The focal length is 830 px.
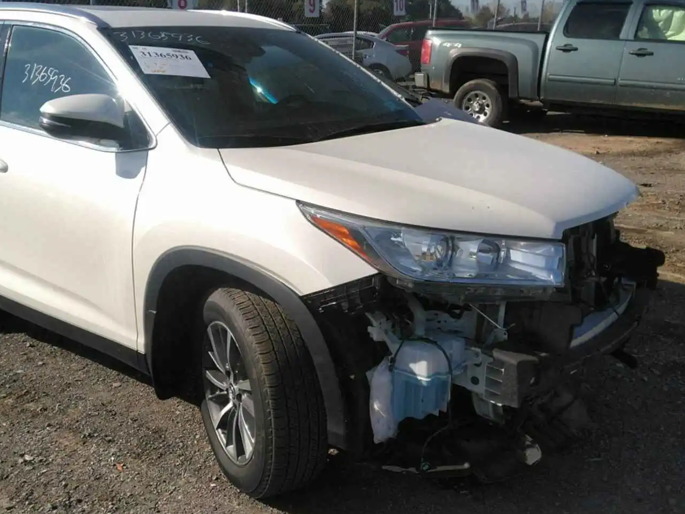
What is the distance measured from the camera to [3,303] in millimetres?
4040

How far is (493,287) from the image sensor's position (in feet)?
8.80

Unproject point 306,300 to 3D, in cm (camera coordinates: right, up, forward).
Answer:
(-12, -14, 273)

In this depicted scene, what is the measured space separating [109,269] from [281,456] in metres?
1.11

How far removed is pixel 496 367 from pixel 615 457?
119cm

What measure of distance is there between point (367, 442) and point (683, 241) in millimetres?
4559

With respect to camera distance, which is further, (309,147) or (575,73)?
(575,73)

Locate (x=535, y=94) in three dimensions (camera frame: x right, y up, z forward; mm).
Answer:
(2734, 2324, 11989)

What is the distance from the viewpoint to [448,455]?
2.85 meters

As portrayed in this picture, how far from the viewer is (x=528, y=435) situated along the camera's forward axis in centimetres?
299

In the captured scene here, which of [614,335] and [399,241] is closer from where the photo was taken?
[399,241]

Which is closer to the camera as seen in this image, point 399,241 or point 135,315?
point 399,241

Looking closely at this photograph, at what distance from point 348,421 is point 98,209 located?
4.61 ft

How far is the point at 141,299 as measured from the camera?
3.28 meters

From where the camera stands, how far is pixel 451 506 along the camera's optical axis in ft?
10.5

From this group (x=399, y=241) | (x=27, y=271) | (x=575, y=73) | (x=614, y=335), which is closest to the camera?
(x=399, y=241)

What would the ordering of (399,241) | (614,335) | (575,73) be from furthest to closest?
(575,73), (614,335), (399,241)

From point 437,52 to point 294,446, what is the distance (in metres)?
10.3

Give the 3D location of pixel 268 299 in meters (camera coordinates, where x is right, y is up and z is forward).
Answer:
(-0.26, -0.15, 2.93)

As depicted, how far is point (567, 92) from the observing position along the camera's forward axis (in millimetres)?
11759

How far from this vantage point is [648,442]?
3.67 m

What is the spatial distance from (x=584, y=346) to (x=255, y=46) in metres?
2.14

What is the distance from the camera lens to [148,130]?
3.28 m
